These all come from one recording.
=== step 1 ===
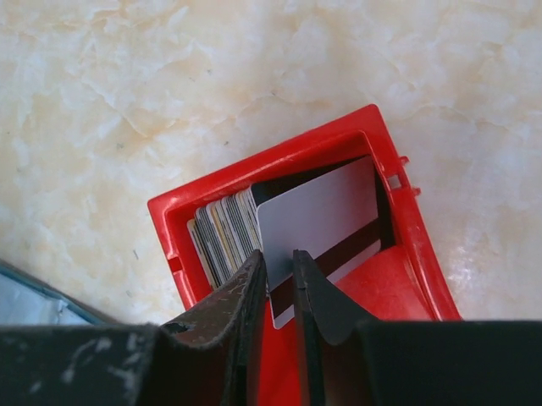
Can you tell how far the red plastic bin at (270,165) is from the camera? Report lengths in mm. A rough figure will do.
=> around 169 millimeters
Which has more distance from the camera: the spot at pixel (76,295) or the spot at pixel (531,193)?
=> the spot at pixel (76,295)
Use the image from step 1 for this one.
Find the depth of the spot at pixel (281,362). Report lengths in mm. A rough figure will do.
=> around 196 millimeters
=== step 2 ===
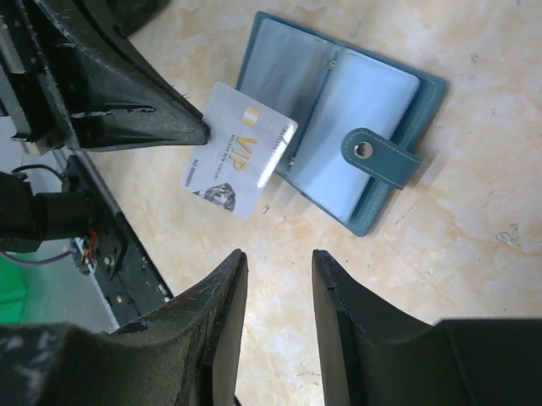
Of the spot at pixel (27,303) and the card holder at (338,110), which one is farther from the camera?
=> the spot at pixel (27,303)
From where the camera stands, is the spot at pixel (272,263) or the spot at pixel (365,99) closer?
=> the spot at pixel (365,99)
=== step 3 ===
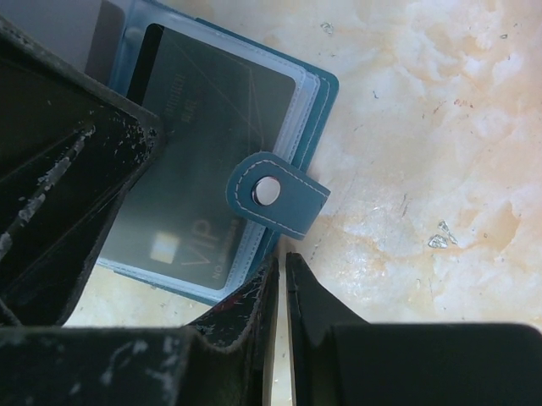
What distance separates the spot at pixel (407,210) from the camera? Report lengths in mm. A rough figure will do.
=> around 147 millimeters
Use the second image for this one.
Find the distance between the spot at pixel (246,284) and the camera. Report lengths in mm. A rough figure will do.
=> around 140 millimeters
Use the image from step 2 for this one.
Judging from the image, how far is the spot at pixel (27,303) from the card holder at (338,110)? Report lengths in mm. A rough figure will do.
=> around 793 millimeters
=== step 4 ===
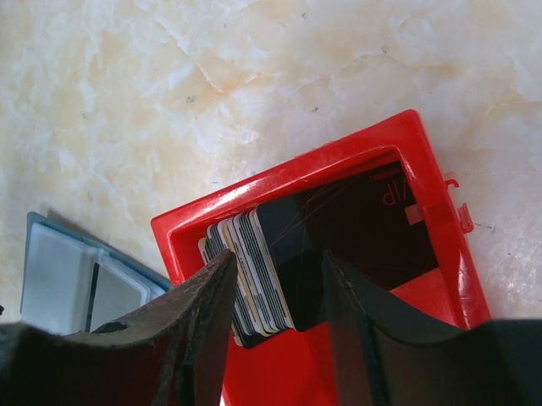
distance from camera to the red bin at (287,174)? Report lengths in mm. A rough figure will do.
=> around 141 millimeters
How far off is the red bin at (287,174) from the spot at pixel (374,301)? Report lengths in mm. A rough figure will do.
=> around 66 millimeters
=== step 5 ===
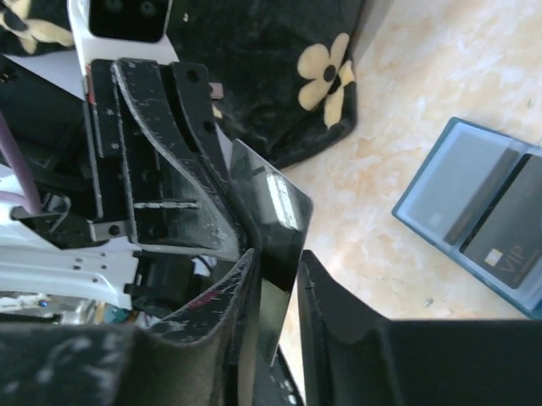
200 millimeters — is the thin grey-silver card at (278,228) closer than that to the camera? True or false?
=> true
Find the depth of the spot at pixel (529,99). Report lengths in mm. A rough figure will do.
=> around 276 millimeters
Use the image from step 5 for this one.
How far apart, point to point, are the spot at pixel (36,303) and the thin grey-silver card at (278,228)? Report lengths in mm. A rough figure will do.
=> around 1607 millimeters
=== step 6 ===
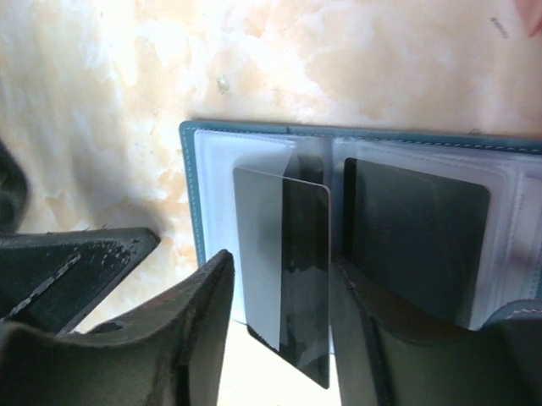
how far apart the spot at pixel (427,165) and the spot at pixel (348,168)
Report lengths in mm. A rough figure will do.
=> around 28 millimeters
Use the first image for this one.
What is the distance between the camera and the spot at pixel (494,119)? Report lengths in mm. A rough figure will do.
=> around 206 millimeters
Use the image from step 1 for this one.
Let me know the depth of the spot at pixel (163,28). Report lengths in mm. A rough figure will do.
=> around 268 millimeters
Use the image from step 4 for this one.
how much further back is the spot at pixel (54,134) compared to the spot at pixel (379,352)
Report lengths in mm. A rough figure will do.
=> around 247 millimeters
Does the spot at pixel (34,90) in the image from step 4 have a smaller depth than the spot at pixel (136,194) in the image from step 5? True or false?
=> false
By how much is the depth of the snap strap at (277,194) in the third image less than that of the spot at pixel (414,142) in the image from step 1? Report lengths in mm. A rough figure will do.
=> 92 millimeters
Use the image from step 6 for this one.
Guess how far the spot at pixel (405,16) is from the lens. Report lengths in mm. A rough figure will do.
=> around 115 millimeters
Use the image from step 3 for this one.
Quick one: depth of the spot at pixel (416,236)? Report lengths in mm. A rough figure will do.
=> around 149 millimeters
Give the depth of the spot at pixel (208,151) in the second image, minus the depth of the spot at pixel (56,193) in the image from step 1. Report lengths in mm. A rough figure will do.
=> -63 millimeters
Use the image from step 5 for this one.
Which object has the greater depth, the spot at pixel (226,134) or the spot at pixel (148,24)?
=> the spot at pixel (226,134)
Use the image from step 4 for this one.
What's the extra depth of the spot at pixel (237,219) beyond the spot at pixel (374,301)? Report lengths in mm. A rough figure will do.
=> around 64 millimeters
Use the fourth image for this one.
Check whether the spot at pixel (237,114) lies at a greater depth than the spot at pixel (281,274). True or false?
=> true
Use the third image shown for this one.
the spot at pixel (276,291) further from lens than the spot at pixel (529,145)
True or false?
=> false
